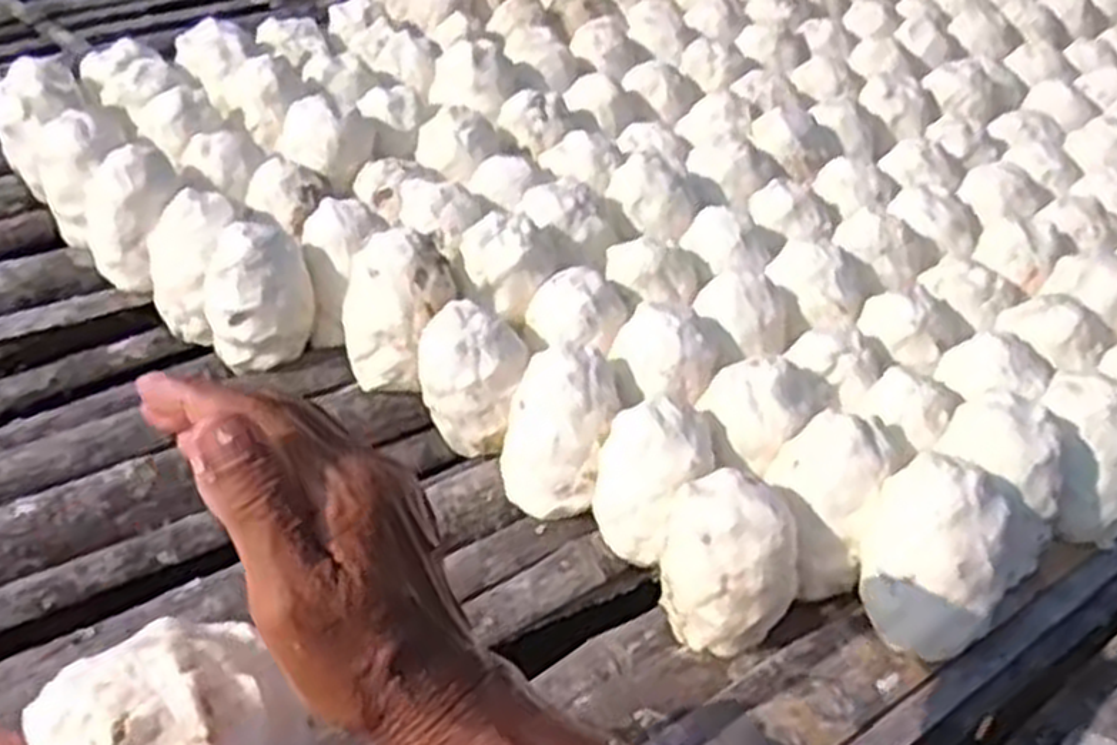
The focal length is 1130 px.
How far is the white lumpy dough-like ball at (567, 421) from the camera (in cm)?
78.0
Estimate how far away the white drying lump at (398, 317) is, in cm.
83.5
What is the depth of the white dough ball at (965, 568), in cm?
67.8
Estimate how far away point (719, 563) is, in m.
0.650
